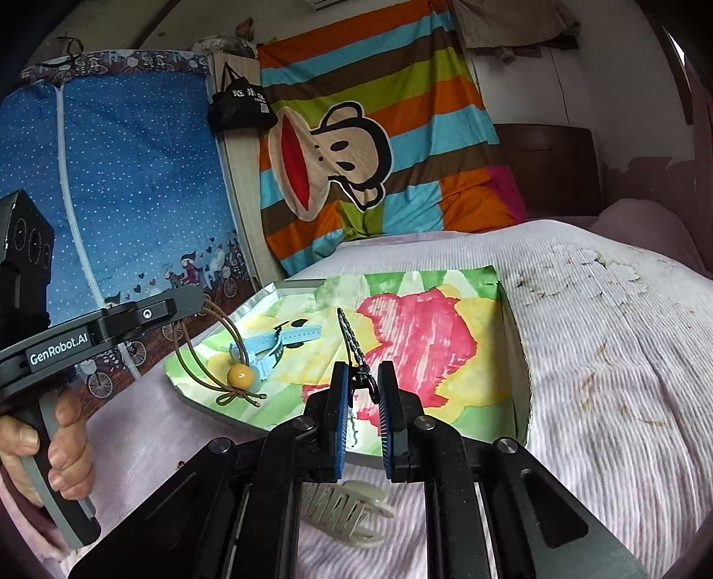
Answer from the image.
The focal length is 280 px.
Judging by depth only, is the spot at pixel column 528, row 99 nearer to the viewer than the spot at pixel column 349, row 461? True or false?

false

How far is the spot at pixel column 172, row 452 from me, looking through this camera? Measure in cm.

19.4 cm

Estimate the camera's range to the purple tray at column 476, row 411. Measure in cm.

not visible

Give a pixel on the tray, and its distance along the optical axis in cm.

column 519, row 356, 20.4 cm

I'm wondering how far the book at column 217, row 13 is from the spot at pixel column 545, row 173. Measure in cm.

no book in this image

